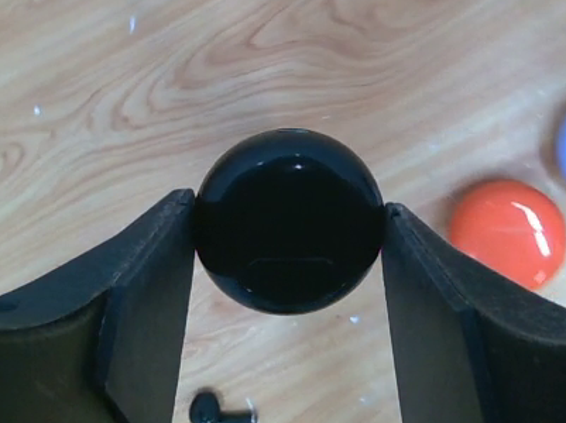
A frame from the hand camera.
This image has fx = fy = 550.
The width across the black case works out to 5 centimetres.
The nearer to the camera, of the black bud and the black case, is the black case.
